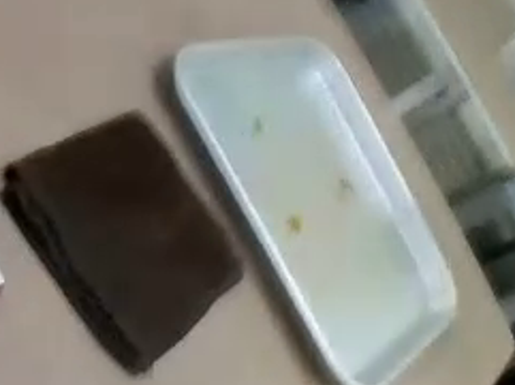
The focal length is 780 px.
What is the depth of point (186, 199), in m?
0.630
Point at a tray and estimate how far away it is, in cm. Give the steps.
Location: (276, 112)
Edges: (238, 41), (413, 357)
Apparent size = sqrt((413 - 238)^2 + (357 - 41)^2) = 361 px
Physical size: about 36.7 cm
Distance from the camera = focal length * physical size / apparent size = 780 * 36.7 / 361 = 79.3 cm
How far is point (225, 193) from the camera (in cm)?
68.9
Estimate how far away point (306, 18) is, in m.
0.948
